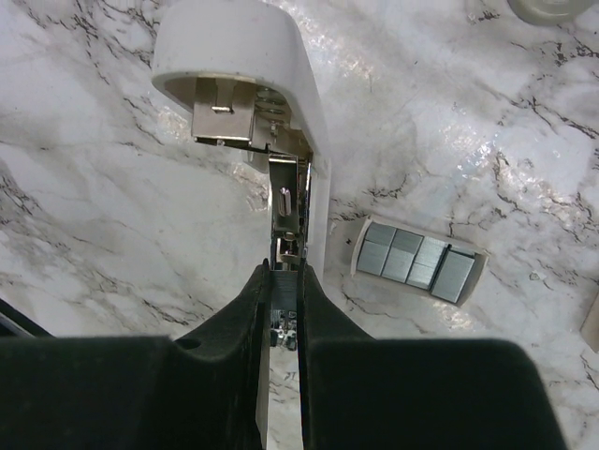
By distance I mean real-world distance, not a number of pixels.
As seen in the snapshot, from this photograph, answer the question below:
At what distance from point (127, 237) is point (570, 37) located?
9.16 inches

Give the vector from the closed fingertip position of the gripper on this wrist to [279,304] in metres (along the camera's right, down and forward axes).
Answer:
(-0.003, 0.011, -0.002)

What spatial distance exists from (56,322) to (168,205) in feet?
0.39

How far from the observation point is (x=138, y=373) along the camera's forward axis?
33mm

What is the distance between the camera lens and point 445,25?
0.505 feet

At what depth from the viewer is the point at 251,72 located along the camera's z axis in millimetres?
63

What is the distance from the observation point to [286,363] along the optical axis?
21.6 cm

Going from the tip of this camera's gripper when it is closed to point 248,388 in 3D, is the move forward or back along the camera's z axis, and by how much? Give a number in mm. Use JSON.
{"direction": "back", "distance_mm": 80}

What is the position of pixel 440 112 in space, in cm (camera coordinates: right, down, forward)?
(6.2, -5.1, 16.4)

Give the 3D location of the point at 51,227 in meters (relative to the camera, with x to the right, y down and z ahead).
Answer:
(-0.149, 0.000, 0.216)

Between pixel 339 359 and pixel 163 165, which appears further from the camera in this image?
pixel 163 165

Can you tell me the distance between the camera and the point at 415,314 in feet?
0.64

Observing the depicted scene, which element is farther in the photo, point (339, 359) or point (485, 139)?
point (485, 139)

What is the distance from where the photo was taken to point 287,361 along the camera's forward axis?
21.5 centimetres

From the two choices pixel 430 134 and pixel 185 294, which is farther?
pixel 185 294

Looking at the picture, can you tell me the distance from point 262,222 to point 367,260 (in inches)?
2.25

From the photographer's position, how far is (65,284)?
0.23 metres

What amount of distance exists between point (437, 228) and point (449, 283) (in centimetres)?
2.7

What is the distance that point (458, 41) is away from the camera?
15.5 cm

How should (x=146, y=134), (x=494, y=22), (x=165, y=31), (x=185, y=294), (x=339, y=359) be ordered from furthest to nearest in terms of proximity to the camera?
(x=185, y=294) > (x=146, y=134) > (x=494, y=22) > (x=165, y=31) > (x=339, y=359)

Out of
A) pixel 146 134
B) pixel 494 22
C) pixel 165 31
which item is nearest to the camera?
pixel 165 31

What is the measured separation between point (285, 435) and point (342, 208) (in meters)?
0.15

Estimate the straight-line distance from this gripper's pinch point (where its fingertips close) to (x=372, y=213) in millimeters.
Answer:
59

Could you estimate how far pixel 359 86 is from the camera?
0.17m

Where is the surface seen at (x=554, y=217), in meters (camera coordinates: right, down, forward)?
(0.117, -0.004, 0.168)

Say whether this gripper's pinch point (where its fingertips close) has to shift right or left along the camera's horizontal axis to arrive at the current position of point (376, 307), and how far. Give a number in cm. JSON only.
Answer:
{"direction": "right", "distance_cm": 4.6}

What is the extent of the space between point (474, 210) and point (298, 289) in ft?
0.34
